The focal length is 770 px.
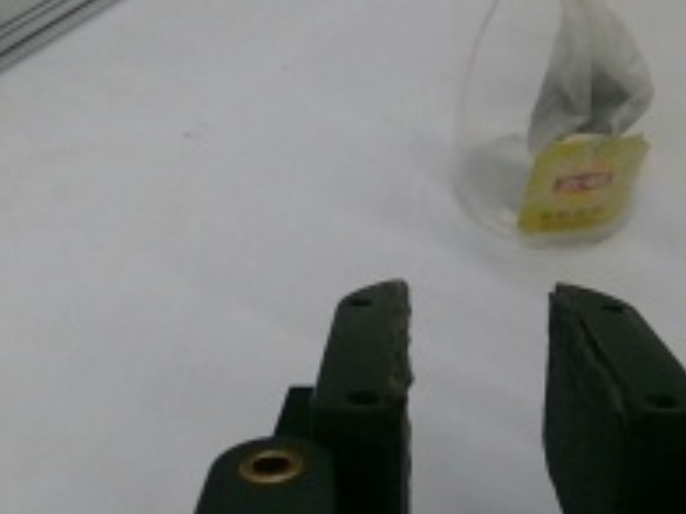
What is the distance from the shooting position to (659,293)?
17.8cm

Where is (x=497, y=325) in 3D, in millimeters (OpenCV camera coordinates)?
(36, 16, 174)

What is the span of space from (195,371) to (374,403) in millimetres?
100

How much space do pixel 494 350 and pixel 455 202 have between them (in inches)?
1.99

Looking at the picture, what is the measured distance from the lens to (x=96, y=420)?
162 mm

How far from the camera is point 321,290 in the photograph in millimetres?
185

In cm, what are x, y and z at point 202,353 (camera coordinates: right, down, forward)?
(-3.1, 2.2, 17.3)

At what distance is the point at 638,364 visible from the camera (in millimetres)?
80

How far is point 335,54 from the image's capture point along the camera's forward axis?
10.15 inches

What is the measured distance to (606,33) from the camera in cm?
16.6

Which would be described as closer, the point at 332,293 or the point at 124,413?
the point at 124,413

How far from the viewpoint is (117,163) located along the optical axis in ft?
0.73

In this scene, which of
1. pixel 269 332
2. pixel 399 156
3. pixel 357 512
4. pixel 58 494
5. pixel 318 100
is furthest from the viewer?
pixel 318 100

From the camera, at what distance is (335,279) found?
187mm

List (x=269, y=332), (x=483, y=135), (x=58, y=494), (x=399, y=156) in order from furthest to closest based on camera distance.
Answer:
1. (x=399, y=156)
2. (x=483, y=135)
3. (x=269, y=332)
4. (x=58, y=494)

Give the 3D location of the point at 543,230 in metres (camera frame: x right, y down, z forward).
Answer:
(0.051, -0.007, 0.191)

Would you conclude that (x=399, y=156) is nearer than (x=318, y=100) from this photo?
Yes

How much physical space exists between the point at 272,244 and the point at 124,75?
0.09m

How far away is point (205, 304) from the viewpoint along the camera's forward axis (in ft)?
0.60

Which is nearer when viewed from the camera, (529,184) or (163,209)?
(529,184)

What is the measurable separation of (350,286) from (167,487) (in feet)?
0.21

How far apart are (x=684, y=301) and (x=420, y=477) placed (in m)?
0.08
